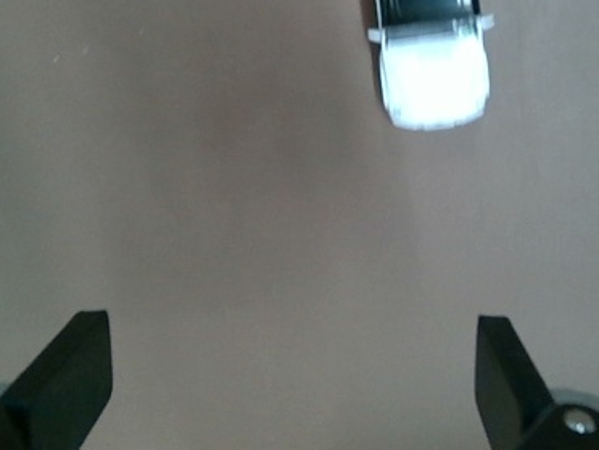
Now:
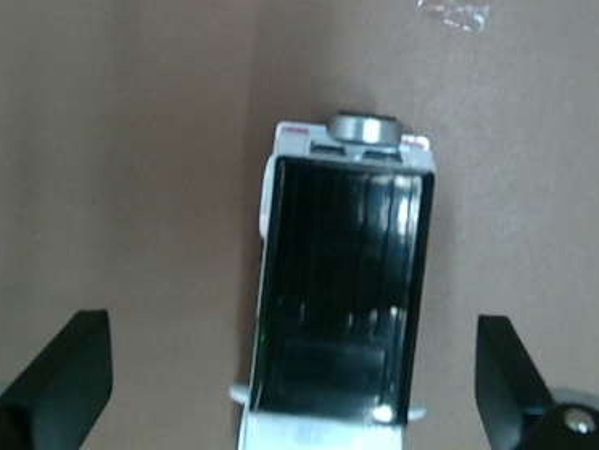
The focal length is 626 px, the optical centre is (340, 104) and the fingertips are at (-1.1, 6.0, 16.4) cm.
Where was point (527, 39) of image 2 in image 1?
out of view
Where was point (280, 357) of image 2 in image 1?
out of view
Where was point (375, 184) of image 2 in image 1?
out of view
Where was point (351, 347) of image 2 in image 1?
out of view
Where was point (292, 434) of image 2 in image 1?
[413, 50]
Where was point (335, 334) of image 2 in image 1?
out of view
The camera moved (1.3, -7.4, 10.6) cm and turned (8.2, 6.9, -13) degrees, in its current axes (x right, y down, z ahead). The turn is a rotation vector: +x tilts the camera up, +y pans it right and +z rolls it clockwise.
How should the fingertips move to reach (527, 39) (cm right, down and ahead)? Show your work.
Same point in image 1: out of view, so can't triangulate
Depth: about 21.4 cm
Right of the camera = (x - centre x) * depth / focal length = (527 - 340) * 21.4 / 626 = 6.4 cm
Down from the camera = (y - centre y) * depth / focal length = (39 - 104) * 21.4 / 626 = -2.2 cm
From the fingertips = (right, down, depth) - fingertips = (6.4, -2.2, 21.4) - (-1.1, 6.0, 16.4) = (7.5, -8.2, 5.0) cm
Between the fingers? no
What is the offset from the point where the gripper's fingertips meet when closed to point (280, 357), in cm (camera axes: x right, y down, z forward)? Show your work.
Same point in image 1: out of view, so can't triangulate
Depth: about 17.1 cm
Right of the camera = (x - centre x) * depth / focal length = (280 - 340) * 17.1 / 626 = -1.6 cm
Down from the camera = (y - centre y) * depth / focal length = (357 - 104) * 17.1 / 626 = 6.9 cm
From the fingertips = (right, down, depth) - fingertips = (-1.6, 6.9, 17.1) - (-1.1, 6.0, 16.4) = (-0.5, 0.9, 0.7) cm
Between the fingers? maybe
